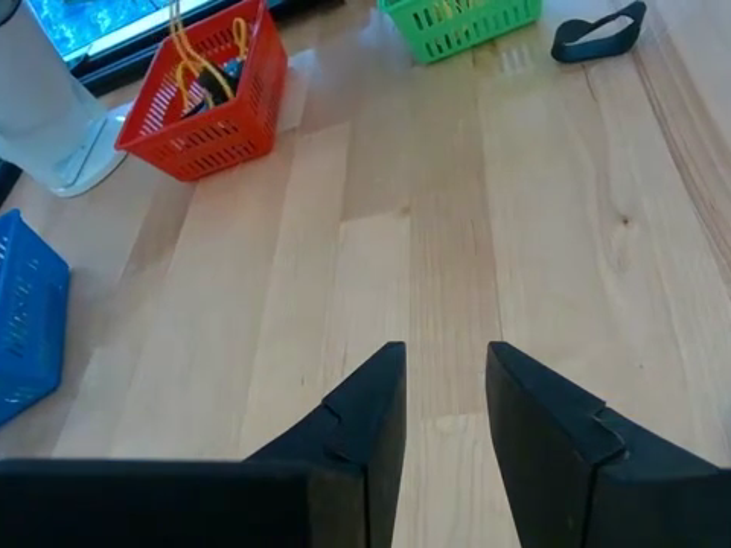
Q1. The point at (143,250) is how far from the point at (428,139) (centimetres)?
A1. About 24 centimetres apart.

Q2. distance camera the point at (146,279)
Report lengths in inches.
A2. About 15 inches from the camera.

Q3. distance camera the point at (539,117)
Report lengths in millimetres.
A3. The camera is 290 millimetres from the point at (539,117).

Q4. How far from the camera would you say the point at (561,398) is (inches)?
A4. Around 3 inches.

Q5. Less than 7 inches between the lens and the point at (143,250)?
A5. No.

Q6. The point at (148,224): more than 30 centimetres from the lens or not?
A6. Yes.

